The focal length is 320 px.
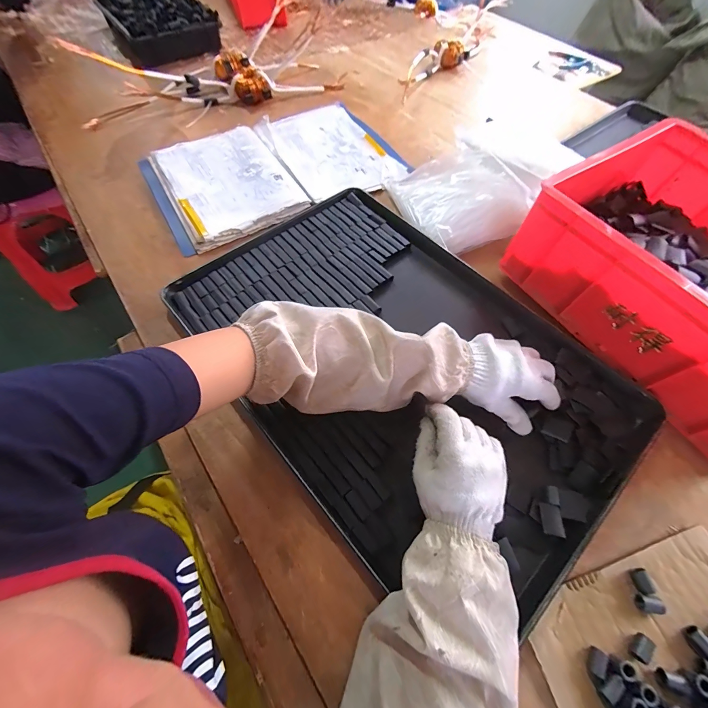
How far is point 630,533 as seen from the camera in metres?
0.35

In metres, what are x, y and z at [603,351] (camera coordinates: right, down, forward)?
(0.344, -0.004, 0.444)

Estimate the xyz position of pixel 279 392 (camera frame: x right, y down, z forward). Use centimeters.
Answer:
(-7.4, 3.9, 32.1)

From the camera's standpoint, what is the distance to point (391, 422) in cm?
39.6

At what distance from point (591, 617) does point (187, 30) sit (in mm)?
1431

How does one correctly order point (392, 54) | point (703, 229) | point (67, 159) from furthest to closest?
point (392, 54)
point (67, 159)
point (703, 229)

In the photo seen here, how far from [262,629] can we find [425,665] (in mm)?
167

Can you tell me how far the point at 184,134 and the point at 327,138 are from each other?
32.2cm

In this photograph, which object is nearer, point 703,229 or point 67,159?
point 703,229

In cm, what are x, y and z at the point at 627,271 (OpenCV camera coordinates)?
(31.9, -9.6, 37.6)

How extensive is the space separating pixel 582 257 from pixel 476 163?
28.2 cm

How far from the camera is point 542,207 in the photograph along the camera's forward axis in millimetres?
411

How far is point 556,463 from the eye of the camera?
1.258 ft

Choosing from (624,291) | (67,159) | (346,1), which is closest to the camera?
(624,291)

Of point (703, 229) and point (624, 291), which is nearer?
point (624, 291)

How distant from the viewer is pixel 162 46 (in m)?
0.87

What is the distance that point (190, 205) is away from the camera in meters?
0.57

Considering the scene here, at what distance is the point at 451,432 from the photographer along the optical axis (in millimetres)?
307

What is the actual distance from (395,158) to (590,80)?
92.5 cm

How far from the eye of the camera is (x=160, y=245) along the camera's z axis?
1.797 ft

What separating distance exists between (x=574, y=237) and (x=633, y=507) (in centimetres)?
32.4

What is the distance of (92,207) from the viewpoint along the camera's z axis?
1.947 ft

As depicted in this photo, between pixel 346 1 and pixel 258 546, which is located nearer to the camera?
pixel 258 546
